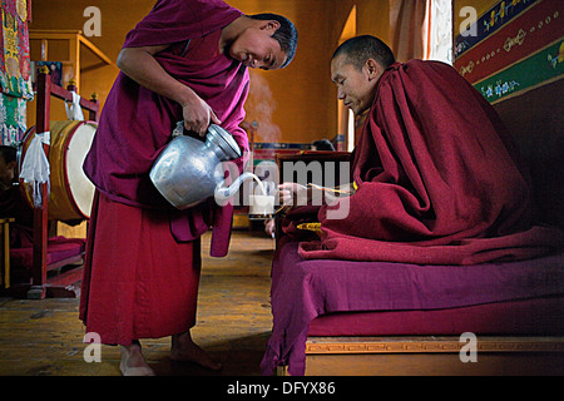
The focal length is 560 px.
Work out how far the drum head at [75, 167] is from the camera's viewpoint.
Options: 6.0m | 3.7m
3.7m
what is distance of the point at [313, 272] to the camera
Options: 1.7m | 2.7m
1.7m
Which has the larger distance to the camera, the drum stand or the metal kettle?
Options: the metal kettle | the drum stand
the drum stand
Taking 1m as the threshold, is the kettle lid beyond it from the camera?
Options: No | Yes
Yes
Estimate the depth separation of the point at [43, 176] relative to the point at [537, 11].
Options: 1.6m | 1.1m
1.1m
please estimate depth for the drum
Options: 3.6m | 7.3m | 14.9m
3.6m
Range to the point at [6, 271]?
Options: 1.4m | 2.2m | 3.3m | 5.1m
3.3m
